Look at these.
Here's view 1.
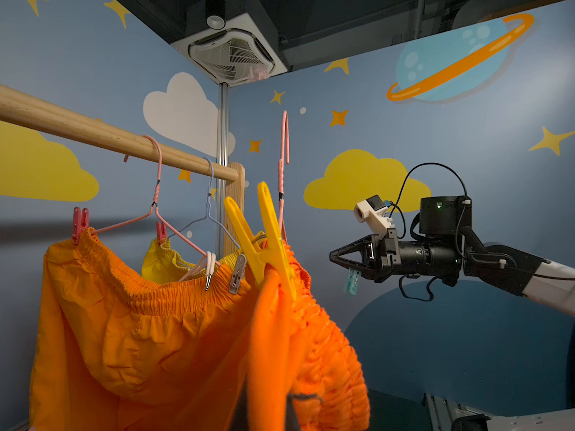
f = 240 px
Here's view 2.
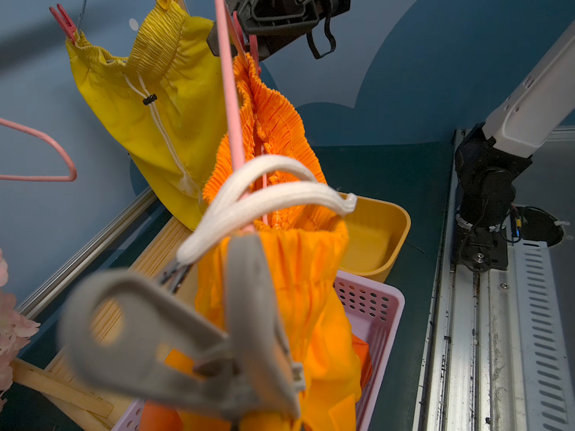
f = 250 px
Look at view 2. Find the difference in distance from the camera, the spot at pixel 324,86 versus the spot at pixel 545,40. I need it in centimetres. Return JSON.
{"value_cm": 19.5}

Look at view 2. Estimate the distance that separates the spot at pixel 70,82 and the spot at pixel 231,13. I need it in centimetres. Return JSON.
{"value_cm": 51.4}

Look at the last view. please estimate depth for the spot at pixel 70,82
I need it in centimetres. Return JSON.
{"value_cm": 51.5}

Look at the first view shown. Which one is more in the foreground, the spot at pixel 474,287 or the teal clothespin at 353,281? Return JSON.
{"value": "teal clothespin at 353,281"}

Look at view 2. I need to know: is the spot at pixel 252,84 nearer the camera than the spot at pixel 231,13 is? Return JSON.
{"value": true}

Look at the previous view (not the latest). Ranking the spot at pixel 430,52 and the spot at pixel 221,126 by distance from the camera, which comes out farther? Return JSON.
{"value": "spot at pixel 221,126"}

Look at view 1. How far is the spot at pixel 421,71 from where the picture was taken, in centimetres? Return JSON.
{"value_cm": 70.4}

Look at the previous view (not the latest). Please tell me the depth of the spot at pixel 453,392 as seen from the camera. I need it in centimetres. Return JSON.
{"value_cm": 67.7}

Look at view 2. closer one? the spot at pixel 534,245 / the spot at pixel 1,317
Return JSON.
{"value": "spot at pixel 1,317"}

